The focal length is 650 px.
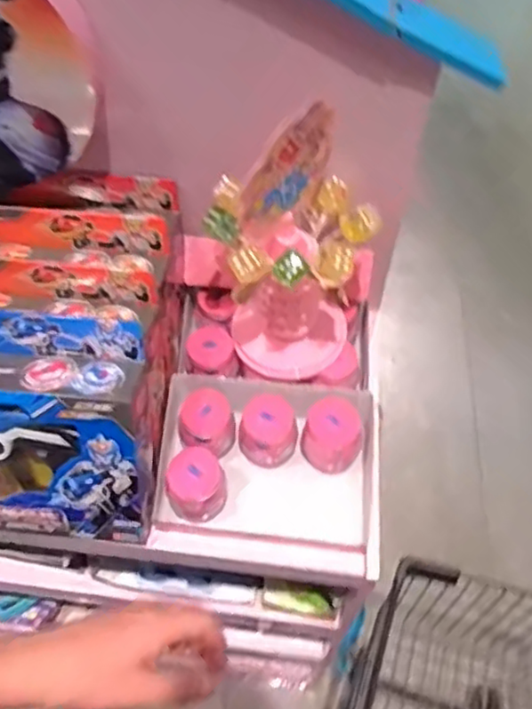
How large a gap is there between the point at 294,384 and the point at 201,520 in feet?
0.598

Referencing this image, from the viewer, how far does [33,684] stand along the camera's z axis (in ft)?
1.481

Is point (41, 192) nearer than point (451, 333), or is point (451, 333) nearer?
point (41, 192)

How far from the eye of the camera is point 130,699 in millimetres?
469

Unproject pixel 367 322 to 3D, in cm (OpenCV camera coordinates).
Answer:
(12.8, -4.6, 85.3)

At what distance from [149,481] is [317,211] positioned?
0.337 metres

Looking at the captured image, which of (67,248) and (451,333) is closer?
(67,248)

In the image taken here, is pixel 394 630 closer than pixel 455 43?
No

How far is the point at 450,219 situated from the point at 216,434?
182.7 centimetres

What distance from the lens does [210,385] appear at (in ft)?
2.459

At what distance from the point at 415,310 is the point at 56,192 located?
1.636 meters

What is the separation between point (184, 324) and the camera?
82.5cm

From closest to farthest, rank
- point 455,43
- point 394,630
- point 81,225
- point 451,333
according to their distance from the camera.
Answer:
point 455,43, point 81,225, point 394,630, point 451,333

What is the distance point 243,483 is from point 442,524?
1.146m

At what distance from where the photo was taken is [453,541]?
1754 millimetres

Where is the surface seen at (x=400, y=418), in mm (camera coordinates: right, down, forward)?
(370, 167, 1883)

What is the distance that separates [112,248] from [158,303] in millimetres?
87

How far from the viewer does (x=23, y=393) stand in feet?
1.938

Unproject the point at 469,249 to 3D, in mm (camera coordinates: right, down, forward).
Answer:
(705, -384, 2323)

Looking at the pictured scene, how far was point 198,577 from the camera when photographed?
0.969 metres

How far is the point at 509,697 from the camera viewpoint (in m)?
1.335

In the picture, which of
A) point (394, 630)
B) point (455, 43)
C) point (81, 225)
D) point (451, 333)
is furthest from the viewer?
point (451, 333)

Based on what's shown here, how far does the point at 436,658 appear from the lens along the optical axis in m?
1.159
